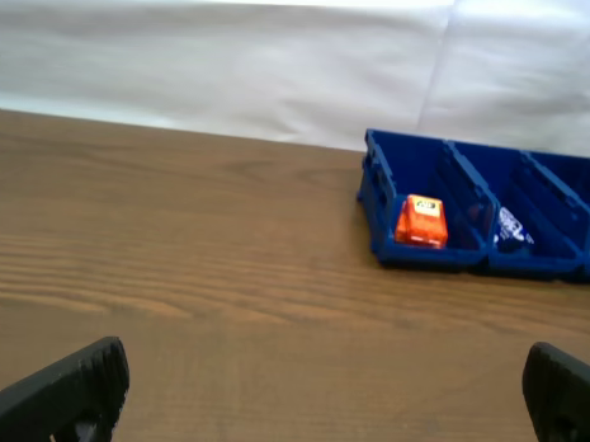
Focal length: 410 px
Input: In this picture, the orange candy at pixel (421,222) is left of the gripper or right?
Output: Looks like right.
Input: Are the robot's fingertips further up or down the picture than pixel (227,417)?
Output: In the picture, the robot's fingertips appear further up.
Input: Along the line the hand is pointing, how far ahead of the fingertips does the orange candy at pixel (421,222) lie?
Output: Close to 0.280 metres.
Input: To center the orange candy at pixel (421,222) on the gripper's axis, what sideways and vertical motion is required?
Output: Shift 0.081 metres to the right and 0.107 metres down.
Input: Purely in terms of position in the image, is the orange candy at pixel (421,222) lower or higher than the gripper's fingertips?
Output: The orange candy at pixel (421,222) is higher in the image.
